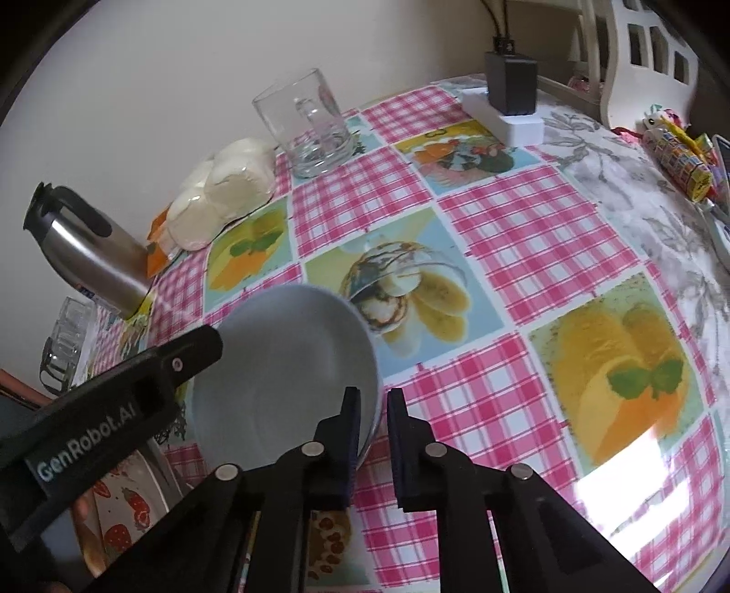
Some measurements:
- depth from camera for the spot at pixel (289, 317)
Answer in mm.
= 150
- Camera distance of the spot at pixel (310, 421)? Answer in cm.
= 14.5
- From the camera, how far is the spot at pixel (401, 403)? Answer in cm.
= 10.6
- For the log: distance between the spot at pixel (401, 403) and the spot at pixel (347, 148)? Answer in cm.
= 28.6
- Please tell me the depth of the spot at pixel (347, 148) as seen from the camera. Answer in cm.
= 27.4
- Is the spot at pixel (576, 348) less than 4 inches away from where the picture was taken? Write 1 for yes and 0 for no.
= 0
